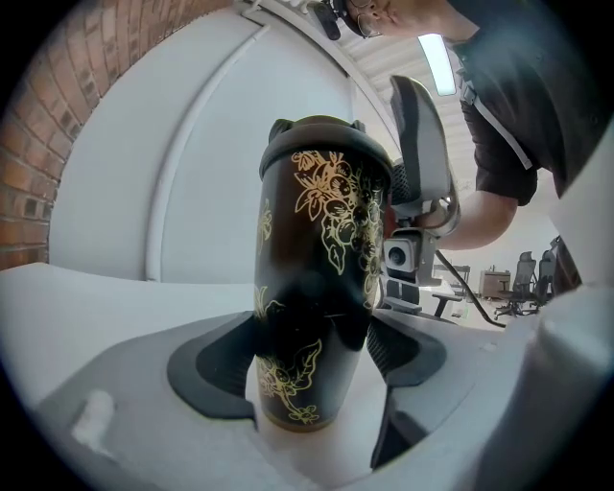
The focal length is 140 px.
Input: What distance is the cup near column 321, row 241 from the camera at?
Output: The depth is 2.9in.
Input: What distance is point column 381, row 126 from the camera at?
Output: The depth is 60.9in.
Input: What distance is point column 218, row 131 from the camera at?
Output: The depth is 15.3in.
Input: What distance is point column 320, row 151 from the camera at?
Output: The depth is 2.9in.
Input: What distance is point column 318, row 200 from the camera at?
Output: The depth is 2.9in.
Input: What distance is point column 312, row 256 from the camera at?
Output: The depth is 2.9in.
